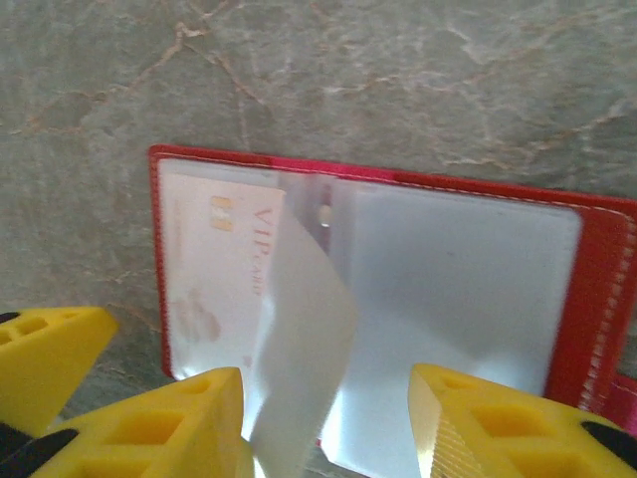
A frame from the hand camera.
distance left right from fingers to the red card holder seen at column 582, row 380 in cm? A rough figure will do.
Answer:
6 centimeters to the right.
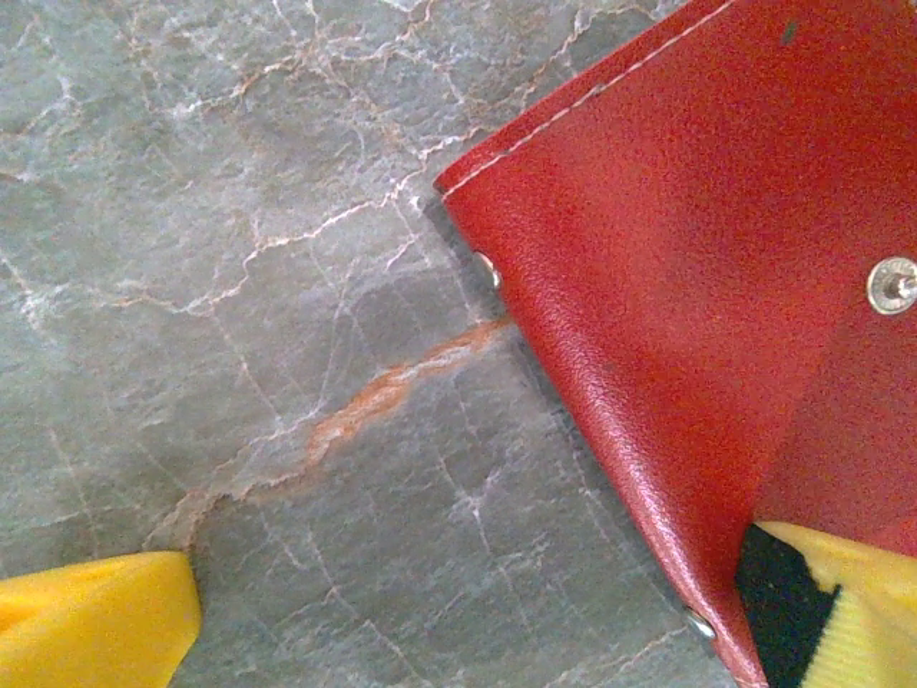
distance left right from fingers to the wallet seen at column 692, row 221 in cm? A rough figure will do.
Answer:
4 centimeters to the right.
